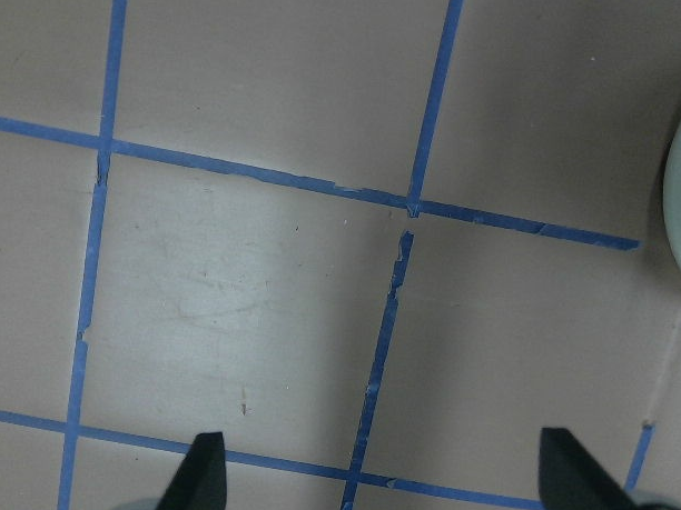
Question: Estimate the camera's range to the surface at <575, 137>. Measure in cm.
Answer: 39.3 centimetres.

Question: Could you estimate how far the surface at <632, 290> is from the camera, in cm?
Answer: 41.6 centimetres.

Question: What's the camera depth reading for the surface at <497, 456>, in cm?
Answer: 43.9 centimetres.

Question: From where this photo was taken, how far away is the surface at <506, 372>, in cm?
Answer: 42.6 centimetres.

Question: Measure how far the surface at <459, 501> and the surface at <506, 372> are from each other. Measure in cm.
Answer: 12.3 centimetres.

